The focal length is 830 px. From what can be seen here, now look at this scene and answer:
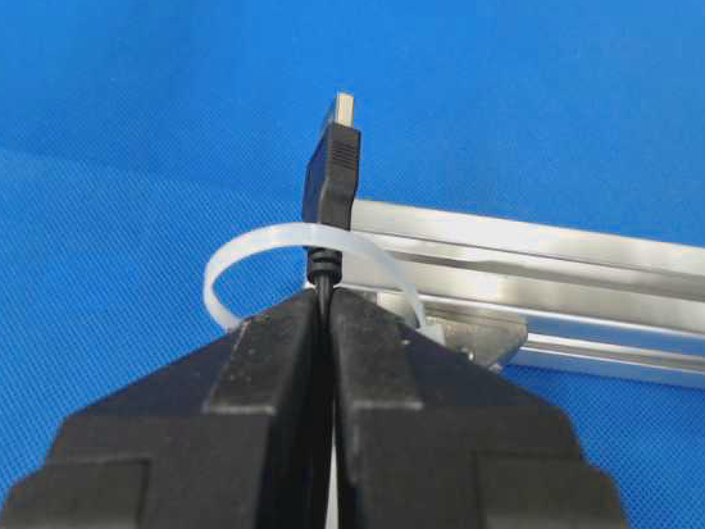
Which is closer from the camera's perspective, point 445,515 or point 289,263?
point 445,515

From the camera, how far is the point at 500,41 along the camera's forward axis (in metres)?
0.311

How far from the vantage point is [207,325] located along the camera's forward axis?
229 millimetres

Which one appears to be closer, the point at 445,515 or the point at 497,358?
the point at 445,515

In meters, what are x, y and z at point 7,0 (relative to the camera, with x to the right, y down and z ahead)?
(-0.121, -0.093, 0.290)

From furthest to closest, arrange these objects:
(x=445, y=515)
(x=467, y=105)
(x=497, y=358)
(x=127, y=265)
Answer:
(x=467, y=105)
(x=127, y=265)
(x=497, y=358)
(x=445, y=515)

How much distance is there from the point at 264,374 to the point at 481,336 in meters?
0.112

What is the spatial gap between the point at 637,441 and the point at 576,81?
138mm

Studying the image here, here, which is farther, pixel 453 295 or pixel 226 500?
pixel 453 295

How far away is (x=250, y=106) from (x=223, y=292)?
7.3 centimetres

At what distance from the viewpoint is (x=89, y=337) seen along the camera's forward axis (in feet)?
0.728

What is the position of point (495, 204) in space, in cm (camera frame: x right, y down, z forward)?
(4.5, -1.9, 26.7)

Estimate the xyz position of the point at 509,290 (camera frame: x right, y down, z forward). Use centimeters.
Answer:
(4.0, 0.7, 21.3)

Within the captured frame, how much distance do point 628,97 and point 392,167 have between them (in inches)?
3.80

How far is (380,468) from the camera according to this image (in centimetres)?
8.3

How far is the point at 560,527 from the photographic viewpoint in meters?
0.078

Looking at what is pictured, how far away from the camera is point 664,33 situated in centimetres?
32.6

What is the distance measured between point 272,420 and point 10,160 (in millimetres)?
189

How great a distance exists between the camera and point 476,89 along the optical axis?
0.967ft

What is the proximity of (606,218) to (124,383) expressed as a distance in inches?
6.20

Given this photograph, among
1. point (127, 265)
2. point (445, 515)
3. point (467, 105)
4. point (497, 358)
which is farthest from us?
point (467, 105)

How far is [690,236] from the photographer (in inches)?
10.62

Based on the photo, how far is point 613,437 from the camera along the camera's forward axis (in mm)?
226
